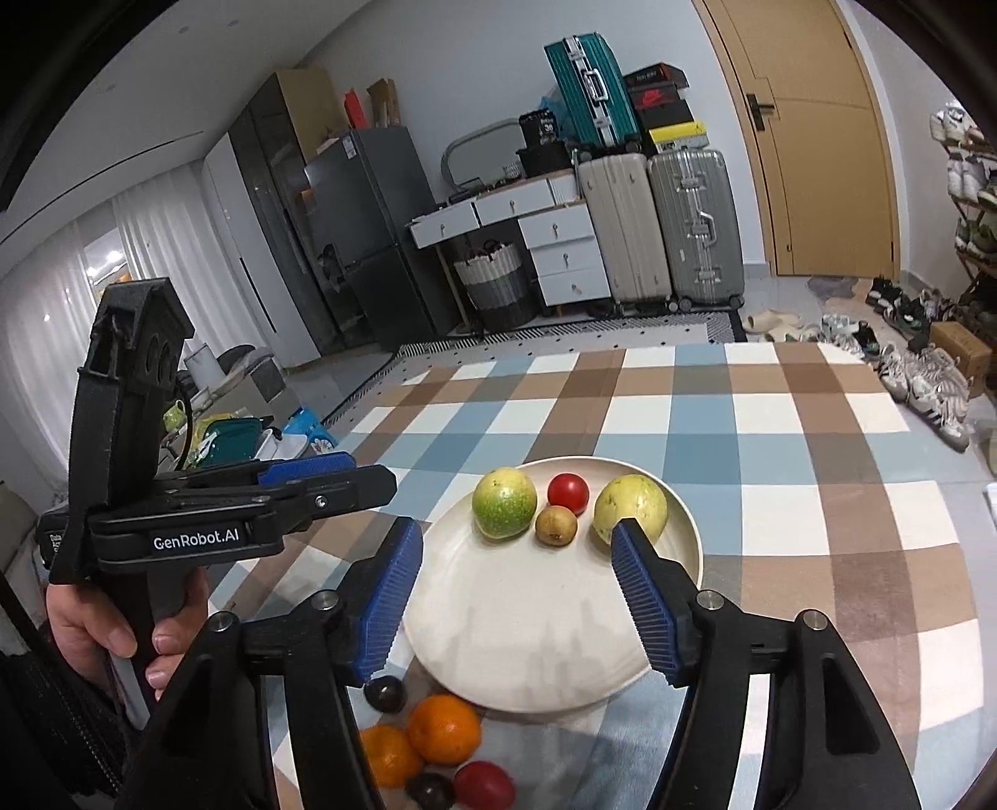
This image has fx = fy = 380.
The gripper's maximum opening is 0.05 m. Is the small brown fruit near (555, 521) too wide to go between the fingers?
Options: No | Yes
No
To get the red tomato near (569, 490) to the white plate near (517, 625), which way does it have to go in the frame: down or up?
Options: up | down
down
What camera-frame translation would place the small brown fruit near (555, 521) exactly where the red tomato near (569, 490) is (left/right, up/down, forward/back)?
right 0.011 m, up 0.018 m, forward 0.018 m
